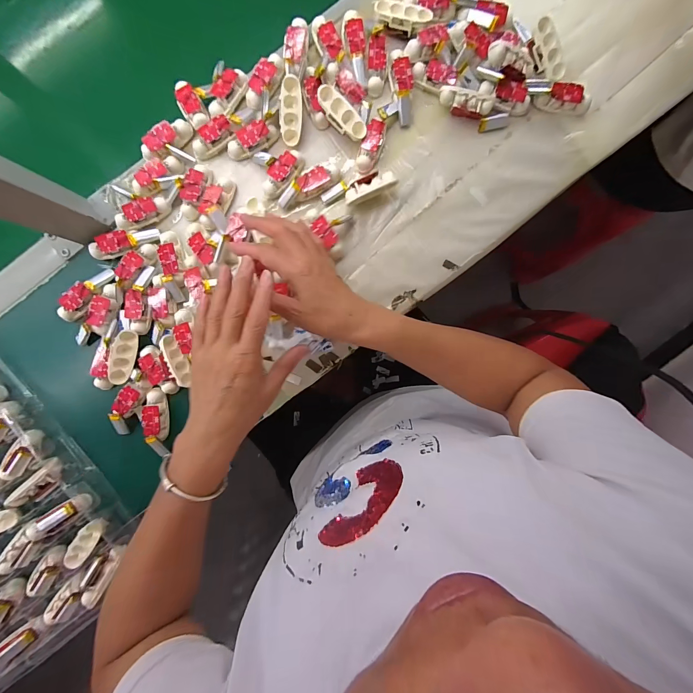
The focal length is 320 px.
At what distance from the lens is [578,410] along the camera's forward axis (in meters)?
0.253

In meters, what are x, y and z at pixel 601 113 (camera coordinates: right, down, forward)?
(0.311, -0.284, 0.390)

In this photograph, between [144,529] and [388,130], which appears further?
[388,130]

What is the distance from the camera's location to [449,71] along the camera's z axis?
370 mm

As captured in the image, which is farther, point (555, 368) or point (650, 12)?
point (650, 12)

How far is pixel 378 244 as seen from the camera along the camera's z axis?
39.6cm

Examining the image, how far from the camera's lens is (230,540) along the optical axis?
106.5 cm

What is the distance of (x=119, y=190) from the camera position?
383mm

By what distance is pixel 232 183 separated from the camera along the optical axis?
385 millimetres

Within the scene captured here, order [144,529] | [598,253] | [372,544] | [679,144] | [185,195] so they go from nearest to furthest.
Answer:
1. [372,544]
2. [144,529]
3. [185,195]
4. [679,144]
5. [598,253]

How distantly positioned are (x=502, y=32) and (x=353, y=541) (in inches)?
22.08

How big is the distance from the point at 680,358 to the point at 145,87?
1593 mm

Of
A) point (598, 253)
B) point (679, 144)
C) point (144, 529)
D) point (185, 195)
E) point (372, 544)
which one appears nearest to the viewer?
point (372, 544)

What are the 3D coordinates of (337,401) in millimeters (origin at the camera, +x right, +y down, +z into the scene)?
(-17, 102, 598)

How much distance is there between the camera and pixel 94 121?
2.008 feet

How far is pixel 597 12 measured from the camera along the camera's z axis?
38.4cm

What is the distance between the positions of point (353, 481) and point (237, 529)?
0.970m

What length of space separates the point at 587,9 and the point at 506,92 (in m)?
0.151

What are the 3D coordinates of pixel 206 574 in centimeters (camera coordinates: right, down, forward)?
(-44.3, 71.9, 100.9)

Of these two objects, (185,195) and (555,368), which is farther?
(185,195)

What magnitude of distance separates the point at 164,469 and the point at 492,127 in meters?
0.527

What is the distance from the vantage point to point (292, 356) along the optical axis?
1.092 feet

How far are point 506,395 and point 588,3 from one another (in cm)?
48.3
